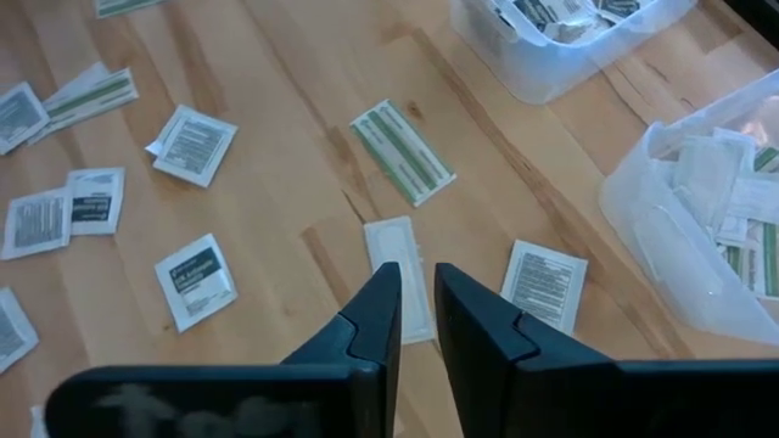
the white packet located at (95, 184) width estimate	1.6 in.
